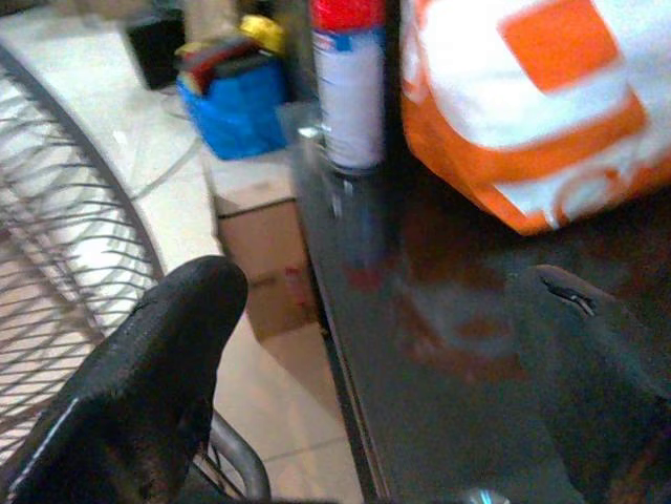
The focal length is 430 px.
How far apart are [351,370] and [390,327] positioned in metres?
0.045

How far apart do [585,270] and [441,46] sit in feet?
0.675

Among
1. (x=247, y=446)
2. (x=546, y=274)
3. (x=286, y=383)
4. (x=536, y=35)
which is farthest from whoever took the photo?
(x=286, y=383)

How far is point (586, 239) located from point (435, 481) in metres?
0.240

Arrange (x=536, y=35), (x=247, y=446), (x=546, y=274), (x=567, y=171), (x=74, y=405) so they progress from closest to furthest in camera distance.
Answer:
(x=74, y=405), (x=546, y=274), (x=536, y=35), (x=567, y=171), (x=247, y=446)

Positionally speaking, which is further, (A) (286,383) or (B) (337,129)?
(A) (286,383)

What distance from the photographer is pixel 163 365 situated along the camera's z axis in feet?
0.218

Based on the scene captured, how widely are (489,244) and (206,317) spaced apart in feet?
1.072

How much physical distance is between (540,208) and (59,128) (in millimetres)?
326

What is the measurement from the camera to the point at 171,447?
0.068 metres

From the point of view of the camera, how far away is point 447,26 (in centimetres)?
28.7

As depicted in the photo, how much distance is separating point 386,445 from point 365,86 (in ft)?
0.981

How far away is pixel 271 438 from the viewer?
33.14 inches

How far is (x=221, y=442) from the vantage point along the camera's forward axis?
0.398m

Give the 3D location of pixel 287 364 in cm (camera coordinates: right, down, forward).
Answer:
(-11.4, 24.1, 95.0)

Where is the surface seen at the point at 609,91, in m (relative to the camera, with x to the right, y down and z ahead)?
(0.183, -0.112, 0.282)

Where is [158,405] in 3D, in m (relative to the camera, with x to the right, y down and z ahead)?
(-0.028, 0.023, 0.065)

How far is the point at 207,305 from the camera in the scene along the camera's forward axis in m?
0.082

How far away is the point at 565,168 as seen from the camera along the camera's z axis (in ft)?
1.042

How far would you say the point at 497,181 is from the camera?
33.4 centimetres

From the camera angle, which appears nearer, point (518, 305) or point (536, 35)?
point (518, 305)

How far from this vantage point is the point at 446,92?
31.3 cm

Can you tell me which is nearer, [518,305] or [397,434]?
[518,305]
